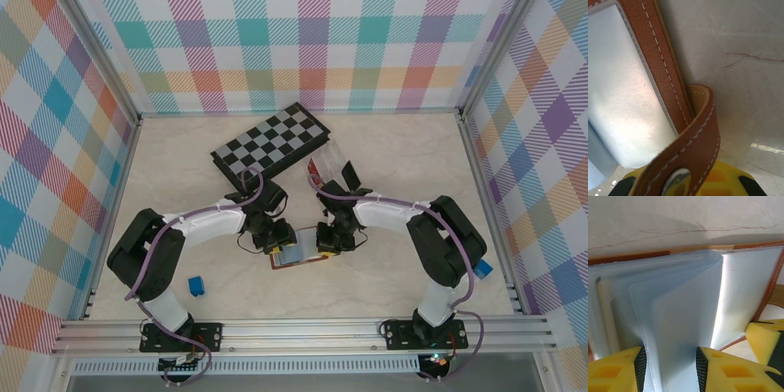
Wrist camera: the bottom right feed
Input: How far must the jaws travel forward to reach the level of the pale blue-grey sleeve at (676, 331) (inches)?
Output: 0.3
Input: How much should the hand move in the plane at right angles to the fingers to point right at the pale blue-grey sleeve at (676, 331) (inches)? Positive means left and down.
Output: [-0.1, -0.5]
